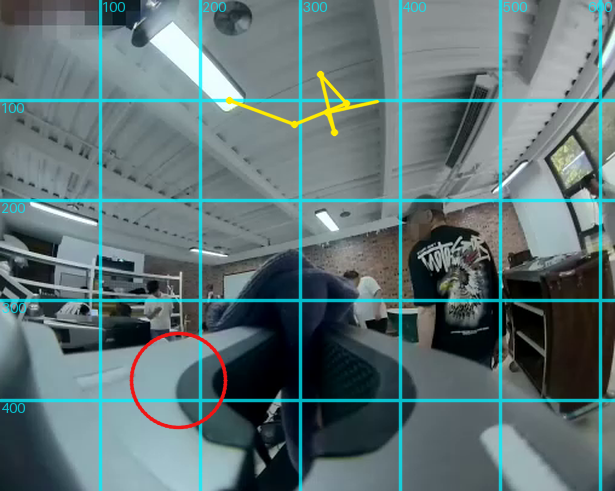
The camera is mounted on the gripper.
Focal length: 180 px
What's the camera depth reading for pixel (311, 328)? I'd estimate 3.6 inches.
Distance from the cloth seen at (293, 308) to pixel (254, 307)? 0.8 inches or so.
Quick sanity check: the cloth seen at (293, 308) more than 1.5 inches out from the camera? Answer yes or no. Yes.
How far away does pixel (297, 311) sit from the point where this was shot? It's about 3.6 inches away.
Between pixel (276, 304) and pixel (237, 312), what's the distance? It's about 0.9 inches.
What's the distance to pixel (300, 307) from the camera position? 3.6 inches.
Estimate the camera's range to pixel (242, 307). Approximately 3.7 inches.
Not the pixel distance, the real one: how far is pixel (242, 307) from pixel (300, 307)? 1.2 inches
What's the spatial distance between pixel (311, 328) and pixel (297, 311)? It's about 0.5 inches.
